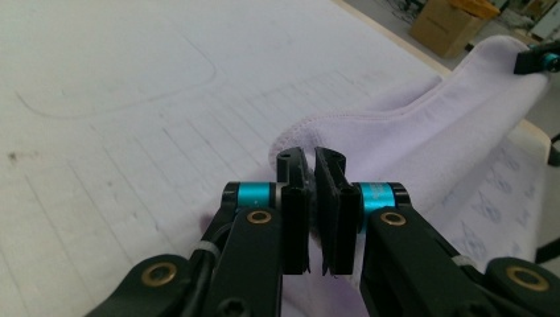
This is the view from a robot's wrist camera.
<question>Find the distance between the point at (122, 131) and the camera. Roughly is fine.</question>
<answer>About 19 centimetres from the camera.</answer>
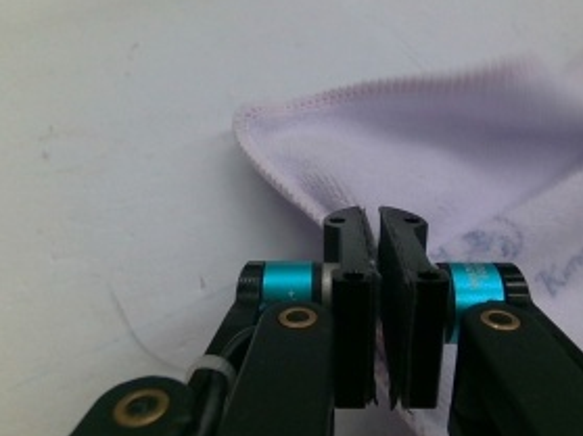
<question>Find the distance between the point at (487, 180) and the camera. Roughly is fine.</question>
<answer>About 15 centimetres from the camera.</answer>
